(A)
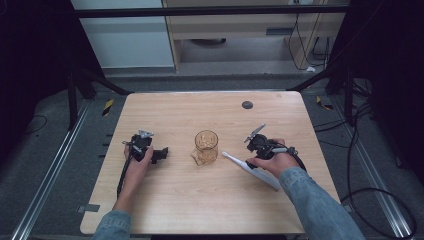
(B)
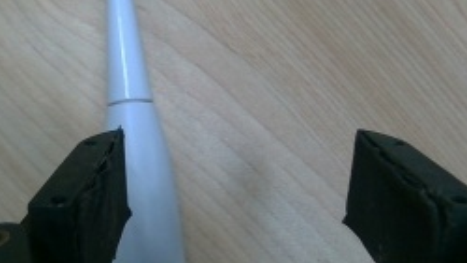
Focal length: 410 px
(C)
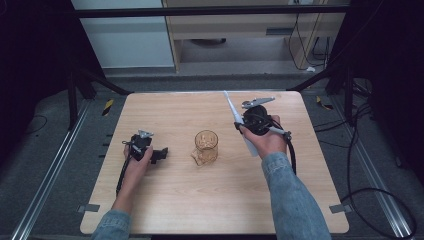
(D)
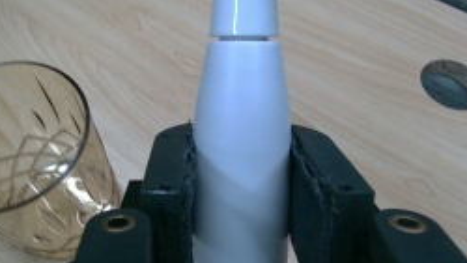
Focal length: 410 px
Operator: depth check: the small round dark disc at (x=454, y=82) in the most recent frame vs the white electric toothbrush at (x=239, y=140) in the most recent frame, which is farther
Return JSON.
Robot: {"estimate": "small round dark disc"}
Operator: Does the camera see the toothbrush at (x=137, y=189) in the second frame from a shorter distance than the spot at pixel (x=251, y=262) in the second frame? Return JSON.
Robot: {"estimate": true}
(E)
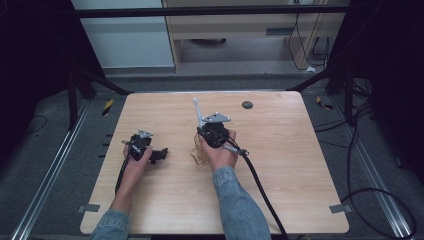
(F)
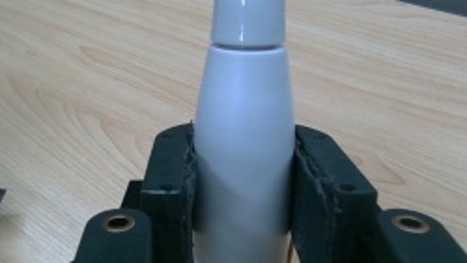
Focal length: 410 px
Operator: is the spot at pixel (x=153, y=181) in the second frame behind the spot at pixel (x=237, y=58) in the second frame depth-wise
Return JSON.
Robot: {"estimate": false}
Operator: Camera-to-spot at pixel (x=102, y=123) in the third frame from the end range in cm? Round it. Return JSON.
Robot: {"estimate_cm": 29}
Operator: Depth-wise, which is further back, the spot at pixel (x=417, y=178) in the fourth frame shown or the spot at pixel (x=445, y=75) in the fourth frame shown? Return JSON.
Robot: {"estimate": "spot at pixel (x=445, y=75) in the fourth frame shown"}
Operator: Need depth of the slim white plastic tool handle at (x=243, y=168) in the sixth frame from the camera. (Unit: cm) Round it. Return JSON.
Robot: {"estimate_cm": 9}
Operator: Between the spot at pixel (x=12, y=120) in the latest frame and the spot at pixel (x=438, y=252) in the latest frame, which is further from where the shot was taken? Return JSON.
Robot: {"estimate": "spot at pixel (x=12, y=120) in the latest frame"}
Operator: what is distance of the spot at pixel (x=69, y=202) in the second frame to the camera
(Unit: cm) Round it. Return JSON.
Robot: {"estimate_cm": 7}
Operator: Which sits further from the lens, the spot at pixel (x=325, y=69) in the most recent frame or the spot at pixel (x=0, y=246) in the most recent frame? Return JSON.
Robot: {"estimate": "spot at pixel (x=325, y=69) in the most recent frame"}
